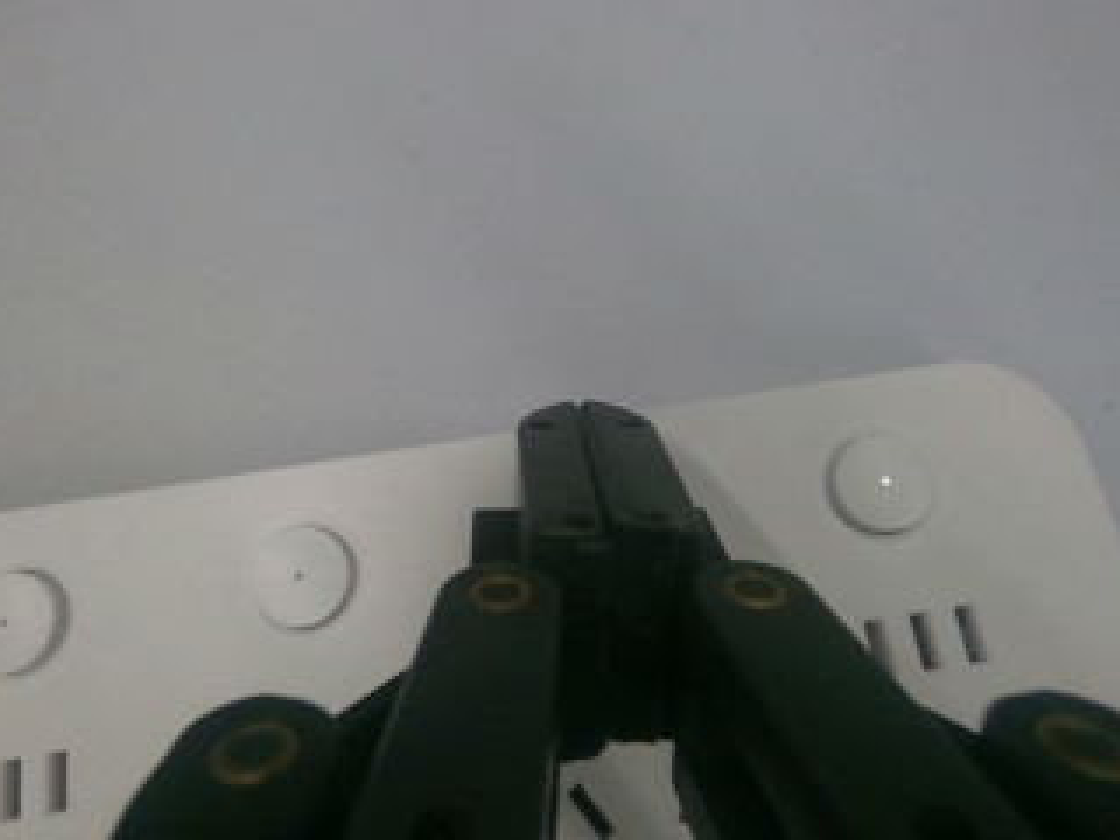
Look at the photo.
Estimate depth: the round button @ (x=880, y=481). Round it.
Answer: 4 inches
